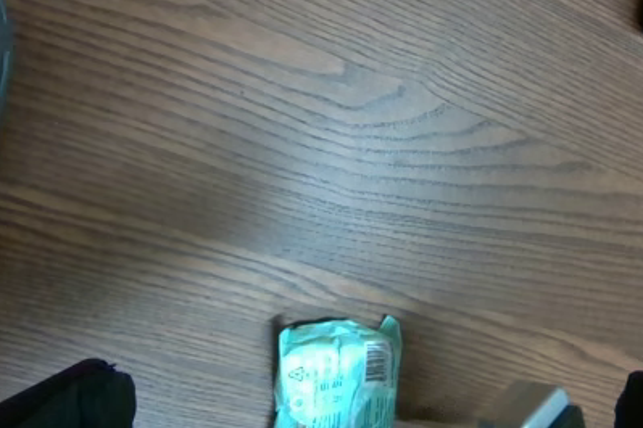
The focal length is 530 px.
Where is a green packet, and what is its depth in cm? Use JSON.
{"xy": [340, 356], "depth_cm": 30.4}
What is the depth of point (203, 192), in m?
0.294
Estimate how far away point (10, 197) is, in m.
0.267
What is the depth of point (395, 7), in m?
0.311
